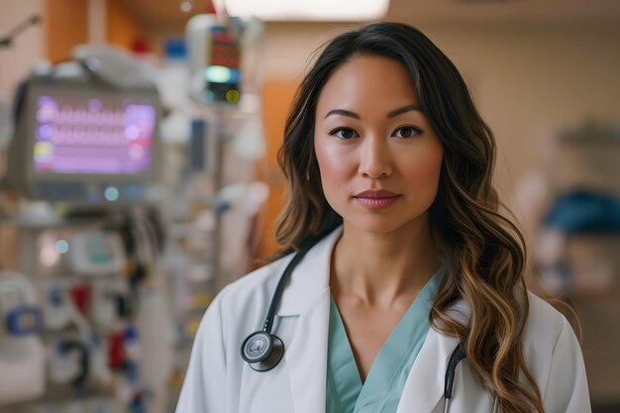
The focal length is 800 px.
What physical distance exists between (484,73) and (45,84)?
4893mm

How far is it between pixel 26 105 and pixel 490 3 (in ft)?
15.2

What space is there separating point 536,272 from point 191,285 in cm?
276

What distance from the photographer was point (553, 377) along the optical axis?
4.11 feet

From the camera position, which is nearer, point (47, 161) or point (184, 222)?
point (47, 161)

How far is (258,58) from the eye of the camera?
147 inches

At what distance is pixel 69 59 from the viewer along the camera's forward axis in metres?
3.21

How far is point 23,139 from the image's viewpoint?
298 centimetres

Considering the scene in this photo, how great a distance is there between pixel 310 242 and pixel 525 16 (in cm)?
607

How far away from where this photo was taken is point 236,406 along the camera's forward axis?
52.1 inches

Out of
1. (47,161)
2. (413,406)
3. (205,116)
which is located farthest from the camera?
(205,116)

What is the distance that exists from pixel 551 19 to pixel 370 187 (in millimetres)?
6415

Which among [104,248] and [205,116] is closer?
[104,248]

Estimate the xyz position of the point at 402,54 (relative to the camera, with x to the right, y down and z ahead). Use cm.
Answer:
(14, -23, 122)

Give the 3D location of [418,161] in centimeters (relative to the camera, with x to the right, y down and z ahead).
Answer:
(16, -7, 121)

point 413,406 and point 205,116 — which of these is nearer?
point 413,406

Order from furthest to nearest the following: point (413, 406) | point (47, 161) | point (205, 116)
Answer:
1. point (205, 116)
2. point (47, 161)
3. point (413, 406)

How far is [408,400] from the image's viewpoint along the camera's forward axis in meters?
1.21

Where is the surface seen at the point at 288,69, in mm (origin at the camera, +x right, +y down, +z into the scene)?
(-189, -1210, 7086)

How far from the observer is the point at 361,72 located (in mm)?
1229

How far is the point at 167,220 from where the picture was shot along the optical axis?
12.3 feet

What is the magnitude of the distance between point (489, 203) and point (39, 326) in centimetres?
196

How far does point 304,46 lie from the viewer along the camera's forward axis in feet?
23.1
